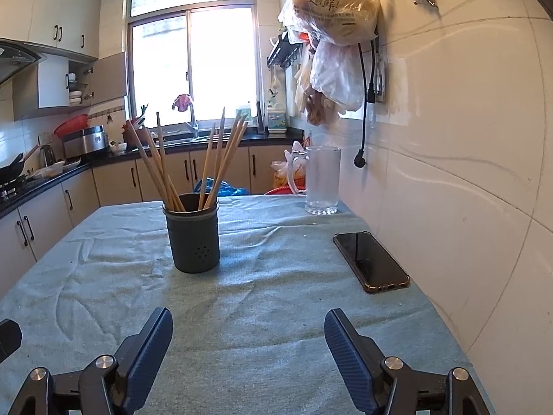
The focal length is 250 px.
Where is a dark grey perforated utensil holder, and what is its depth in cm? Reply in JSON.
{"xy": [191, 229], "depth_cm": 33.7}
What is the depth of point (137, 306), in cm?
30.7
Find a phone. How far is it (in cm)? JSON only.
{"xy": [372, 263], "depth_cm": 36.1}
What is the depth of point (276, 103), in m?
1.675
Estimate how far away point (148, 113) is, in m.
1.865
